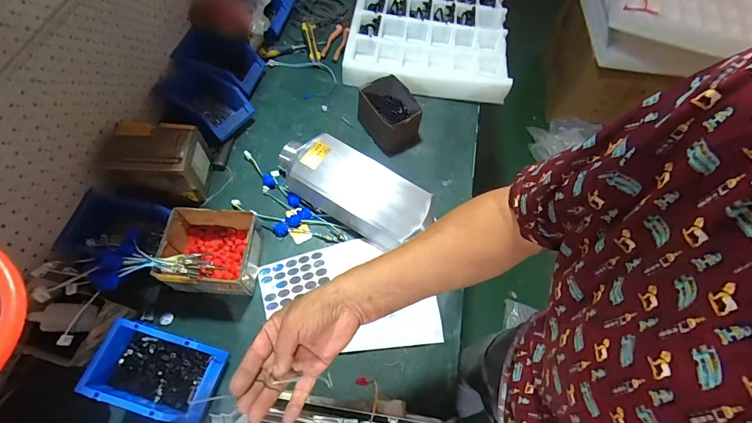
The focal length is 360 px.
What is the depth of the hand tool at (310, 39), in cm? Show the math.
Opposite edges: (307, 22), (315, 62)
True size across the line of sight ≈ 11.1 cm
Size in the image = √((315 - 307)² + (62 - 22)²) = 41 px
Distance from the camera = focal length · true size / size in the image = 360 · 11.1 / 41 = 97.5 cm
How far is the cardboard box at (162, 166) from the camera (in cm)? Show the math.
Opposite edges: (100, 162), (211, 162)
True size across the line of sight ≈ 22.3 cm
Size in the image = 211 - 100 = 111 px
Distance from the camera = focal length · true size / size in the image = 360 · 22.3 / 111 = 72.3 cm
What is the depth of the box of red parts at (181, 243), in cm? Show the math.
Opposite edges: (157, 251), (261, 251)
True size across the line of sight ≈ 19.6 cm
Size in the image = 261 - 157 = 104 px
Distance from the camera = focal length · true size / size in the image = 360 · 19.6 / 104 = 67.8 cm
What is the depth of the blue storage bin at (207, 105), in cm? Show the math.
Opposite edges: (162, 82), (244, 126)
True size across the line of sight ≈ 21.2 cm
Size in the image = √((244 - 162)² + (126 - 82)²) = 93 px
Distance from the camera = focal length · true size / size in the image = 360 · 21.2 / 93 = 82.1 cm
